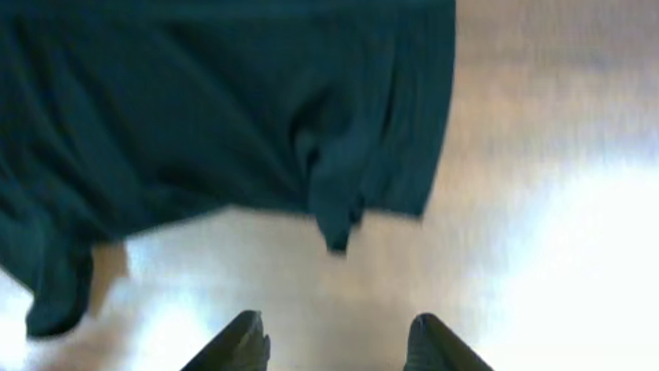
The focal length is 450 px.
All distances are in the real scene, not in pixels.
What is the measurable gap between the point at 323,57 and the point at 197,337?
0.984 feet

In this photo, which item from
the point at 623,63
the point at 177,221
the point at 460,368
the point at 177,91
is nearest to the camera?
the point at 460,368

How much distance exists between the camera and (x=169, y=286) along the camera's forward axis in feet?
1.453

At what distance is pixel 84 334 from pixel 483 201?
0.439m

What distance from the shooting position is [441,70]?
1.070 feet

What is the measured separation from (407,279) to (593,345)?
0.152 m

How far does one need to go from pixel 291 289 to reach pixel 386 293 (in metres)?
0.086

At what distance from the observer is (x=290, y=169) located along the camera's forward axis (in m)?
0.364

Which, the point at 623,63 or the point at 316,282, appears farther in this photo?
the point at 316,282

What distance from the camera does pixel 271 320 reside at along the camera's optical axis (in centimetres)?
42.1

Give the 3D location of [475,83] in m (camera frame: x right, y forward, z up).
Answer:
(0.107, 0.323, 0.075)

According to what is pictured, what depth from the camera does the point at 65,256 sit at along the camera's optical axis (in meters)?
0.434

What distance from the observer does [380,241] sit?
0.373 m

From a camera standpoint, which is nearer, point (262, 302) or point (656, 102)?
point (656, 102)

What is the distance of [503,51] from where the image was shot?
31.3 centimetres

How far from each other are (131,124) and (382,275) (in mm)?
262

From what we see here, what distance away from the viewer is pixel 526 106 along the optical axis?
0.318 metres

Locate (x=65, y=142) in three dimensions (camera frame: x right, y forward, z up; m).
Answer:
(-0.252, 0.424, 0.041)

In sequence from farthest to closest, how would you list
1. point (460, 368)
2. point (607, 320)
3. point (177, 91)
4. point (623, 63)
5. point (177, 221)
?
point (177, 221), point (177, 91), point (607, 320), point (623, 63), point (460, 368)

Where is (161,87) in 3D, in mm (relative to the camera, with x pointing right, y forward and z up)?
(-147, 389, 86)

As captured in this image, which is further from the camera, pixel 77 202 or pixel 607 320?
pixel 77 202

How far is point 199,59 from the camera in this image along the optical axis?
1.225 feet

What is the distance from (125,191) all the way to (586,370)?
426 millimetres
